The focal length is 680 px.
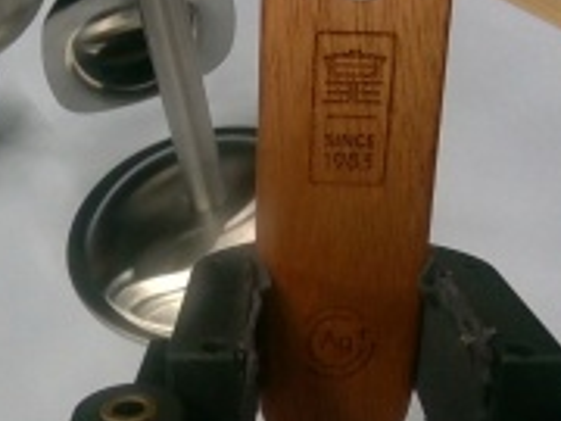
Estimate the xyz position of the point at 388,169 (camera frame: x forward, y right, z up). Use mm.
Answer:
(93, 15, 5)

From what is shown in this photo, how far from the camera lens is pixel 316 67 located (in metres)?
0.09

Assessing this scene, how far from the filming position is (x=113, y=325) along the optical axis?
0.30 m

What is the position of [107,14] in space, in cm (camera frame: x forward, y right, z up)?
(31.4, -7.8, 8.8)

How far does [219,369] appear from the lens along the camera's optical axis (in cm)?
7.3

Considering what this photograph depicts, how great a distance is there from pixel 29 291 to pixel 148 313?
6.4 cm

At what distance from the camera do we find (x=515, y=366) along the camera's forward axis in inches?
2.83

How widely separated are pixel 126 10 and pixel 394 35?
0.818 feet

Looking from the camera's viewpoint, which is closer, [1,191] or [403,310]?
[403,310]

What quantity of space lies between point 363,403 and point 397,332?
0.038 ft

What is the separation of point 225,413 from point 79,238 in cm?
28.2

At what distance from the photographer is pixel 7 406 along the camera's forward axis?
0.28m

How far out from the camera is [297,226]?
0.310 ft

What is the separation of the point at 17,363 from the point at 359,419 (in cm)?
23.7

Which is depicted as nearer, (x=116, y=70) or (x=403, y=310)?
(x=403, y=310)

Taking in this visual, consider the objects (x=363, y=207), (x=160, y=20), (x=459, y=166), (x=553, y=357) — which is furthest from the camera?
(x=459, y=166)

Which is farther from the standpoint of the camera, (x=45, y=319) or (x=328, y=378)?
(x=45, y=319)

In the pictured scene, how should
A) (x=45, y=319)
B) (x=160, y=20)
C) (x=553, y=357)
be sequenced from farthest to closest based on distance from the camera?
(x=45, y=319), (x=160, y=20), (x=553, y=357)

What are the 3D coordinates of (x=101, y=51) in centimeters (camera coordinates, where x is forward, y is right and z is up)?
(32.4, -8.4, 7.4)

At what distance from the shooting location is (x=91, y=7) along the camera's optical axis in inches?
12.22

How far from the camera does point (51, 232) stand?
34.7 cm

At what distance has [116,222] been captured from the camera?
343 millimetres
